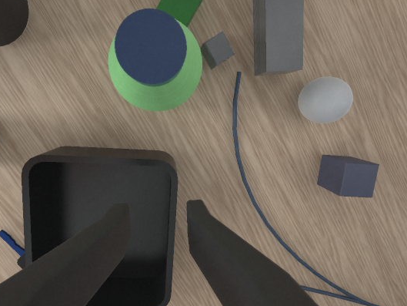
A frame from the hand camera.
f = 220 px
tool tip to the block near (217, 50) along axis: 7.6 cm
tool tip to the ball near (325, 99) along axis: 6.4 cm
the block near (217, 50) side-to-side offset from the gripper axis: 4.7 cm right
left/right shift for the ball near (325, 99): 13.8 cm right
